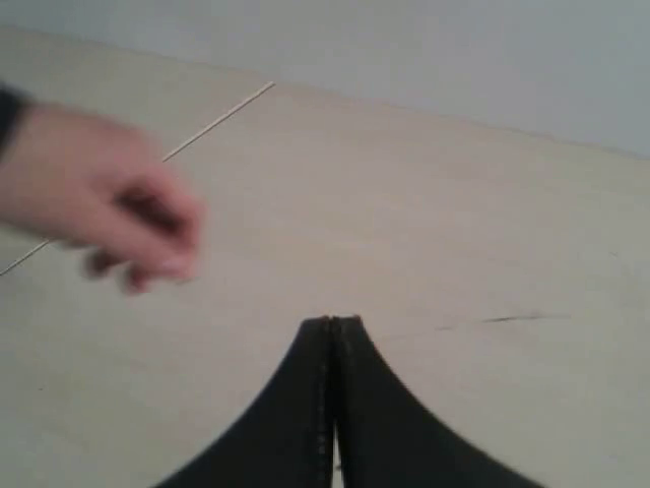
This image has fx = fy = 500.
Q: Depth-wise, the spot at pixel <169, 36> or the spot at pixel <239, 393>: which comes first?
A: the spot at pixel <239, 393>
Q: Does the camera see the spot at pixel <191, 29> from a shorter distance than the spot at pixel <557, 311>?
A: no
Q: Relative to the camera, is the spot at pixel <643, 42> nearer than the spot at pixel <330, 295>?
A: no
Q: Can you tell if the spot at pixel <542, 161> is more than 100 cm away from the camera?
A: no
